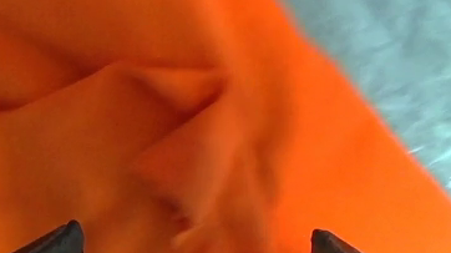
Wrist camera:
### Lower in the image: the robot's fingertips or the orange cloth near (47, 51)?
The robot's fingertips.

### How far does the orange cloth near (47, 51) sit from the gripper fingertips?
69 millimetres.

